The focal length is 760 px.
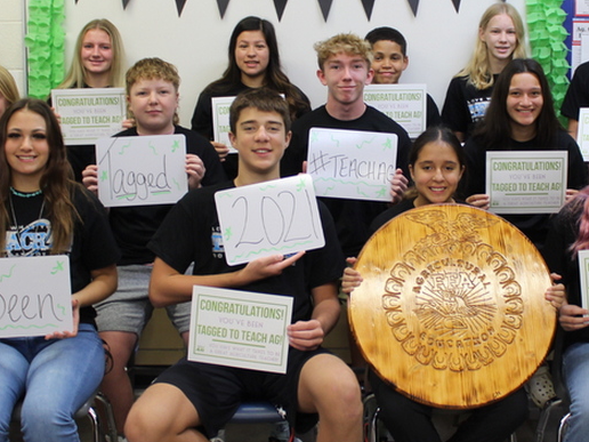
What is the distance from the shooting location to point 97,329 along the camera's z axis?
250cm

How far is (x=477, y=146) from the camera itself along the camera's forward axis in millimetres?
2679

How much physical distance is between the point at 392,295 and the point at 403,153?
83 cm

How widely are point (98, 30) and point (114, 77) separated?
0.68 ft

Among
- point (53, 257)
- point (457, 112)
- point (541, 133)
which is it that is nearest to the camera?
point (53, 257)

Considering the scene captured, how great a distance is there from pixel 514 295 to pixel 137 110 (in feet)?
4.80

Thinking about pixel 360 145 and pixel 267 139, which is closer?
pixel 267 139

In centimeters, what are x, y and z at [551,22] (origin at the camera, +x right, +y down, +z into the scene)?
(113, -87, 324)

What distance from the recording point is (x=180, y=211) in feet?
7.55

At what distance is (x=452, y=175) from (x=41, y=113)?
1271 mm

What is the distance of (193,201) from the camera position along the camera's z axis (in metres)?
2.31

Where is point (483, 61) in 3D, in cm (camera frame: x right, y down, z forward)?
(79, -67, 314)

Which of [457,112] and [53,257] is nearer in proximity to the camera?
[53,257]

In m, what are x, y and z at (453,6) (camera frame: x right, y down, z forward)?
(0.71, -0.95, 3.32)

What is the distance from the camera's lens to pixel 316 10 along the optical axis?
3367 millimetres

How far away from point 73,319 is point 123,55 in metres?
1.55

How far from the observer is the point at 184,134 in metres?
2.84

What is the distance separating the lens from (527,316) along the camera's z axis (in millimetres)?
2091

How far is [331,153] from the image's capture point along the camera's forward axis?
2.69m

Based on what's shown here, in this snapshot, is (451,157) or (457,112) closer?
(451,157)

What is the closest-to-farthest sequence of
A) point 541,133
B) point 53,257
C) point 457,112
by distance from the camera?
1. point 53,257
2. point 541,133
3. point 457,112

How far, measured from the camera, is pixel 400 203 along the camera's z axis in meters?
2.49

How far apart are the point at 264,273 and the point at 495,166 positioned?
92 centimetres
